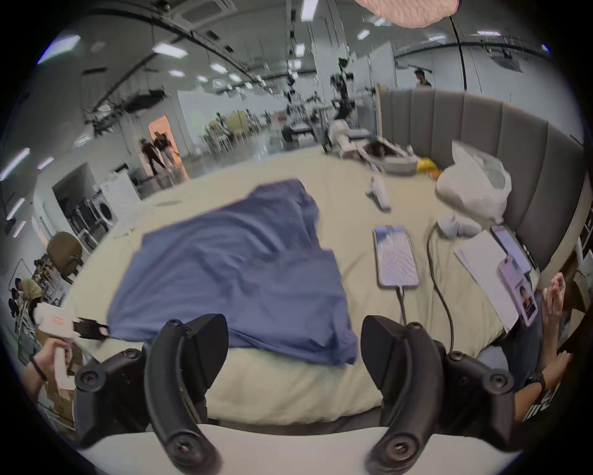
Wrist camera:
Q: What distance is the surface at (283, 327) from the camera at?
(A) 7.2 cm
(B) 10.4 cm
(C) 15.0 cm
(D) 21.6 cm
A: (D)
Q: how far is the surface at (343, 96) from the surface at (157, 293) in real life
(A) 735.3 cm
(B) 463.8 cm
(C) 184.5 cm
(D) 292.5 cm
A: (D)
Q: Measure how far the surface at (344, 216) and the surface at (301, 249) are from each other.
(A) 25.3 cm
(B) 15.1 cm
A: (B)
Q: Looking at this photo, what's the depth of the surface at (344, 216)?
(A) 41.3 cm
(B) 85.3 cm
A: (A)
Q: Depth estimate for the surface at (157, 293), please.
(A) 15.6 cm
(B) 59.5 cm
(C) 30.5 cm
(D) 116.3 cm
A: (C)
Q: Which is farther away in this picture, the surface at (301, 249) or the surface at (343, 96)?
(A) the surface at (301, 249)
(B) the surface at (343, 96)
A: (B)
